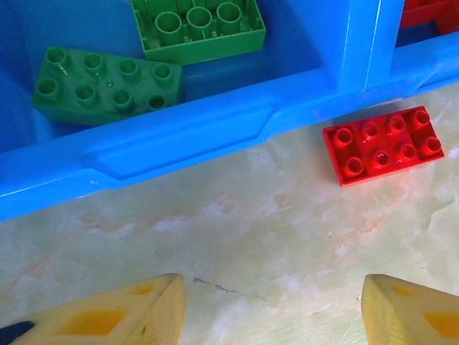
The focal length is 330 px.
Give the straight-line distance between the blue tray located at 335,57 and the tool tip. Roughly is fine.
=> 3 inches.
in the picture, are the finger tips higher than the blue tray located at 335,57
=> No.
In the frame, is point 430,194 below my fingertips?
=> No.
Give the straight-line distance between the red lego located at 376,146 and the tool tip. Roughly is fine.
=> 4 inches.
